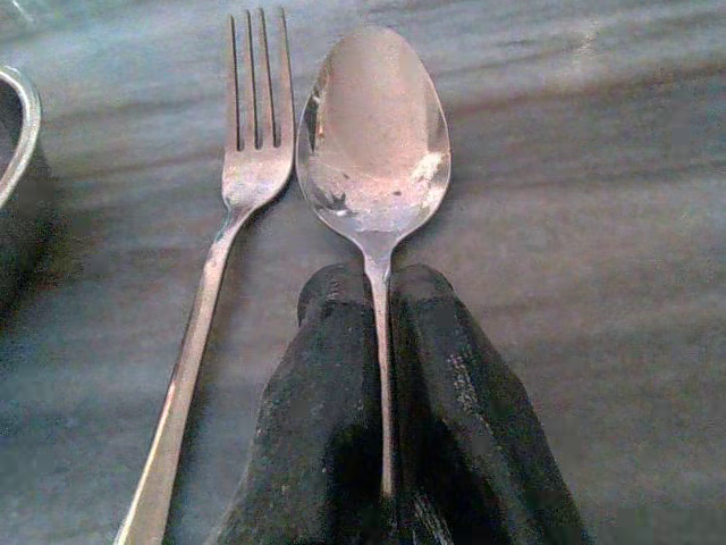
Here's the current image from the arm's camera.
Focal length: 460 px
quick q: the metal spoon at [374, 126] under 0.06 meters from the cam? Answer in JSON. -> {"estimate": false}
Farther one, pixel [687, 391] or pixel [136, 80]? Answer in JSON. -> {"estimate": "pixel [136, 80]"}
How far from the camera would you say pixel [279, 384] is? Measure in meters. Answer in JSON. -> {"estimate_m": 0.066}
